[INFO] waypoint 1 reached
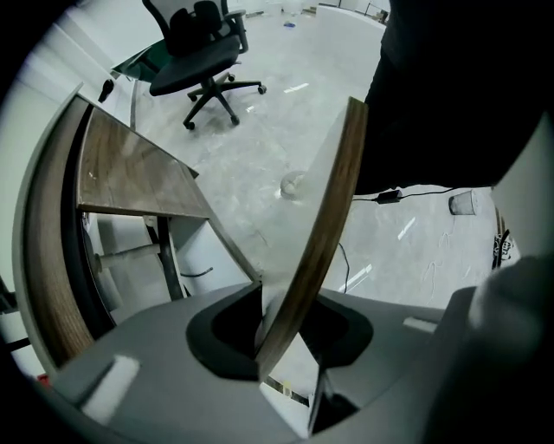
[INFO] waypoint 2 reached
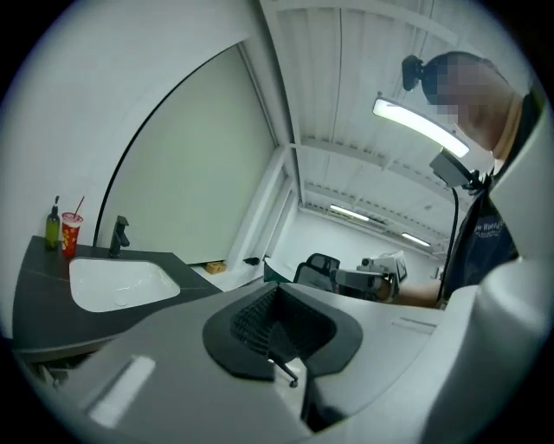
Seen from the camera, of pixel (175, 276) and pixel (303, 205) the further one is pixel (303, 205).
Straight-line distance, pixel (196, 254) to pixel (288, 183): 96 inches.
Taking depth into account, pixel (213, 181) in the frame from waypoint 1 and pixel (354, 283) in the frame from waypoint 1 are 38 inches apart.
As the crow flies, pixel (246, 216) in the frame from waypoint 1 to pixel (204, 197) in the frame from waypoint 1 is 11 inches.
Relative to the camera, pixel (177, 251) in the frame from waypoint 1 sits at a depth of 19 inches.
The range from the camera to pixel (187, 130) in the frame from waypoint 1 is 29 inches.
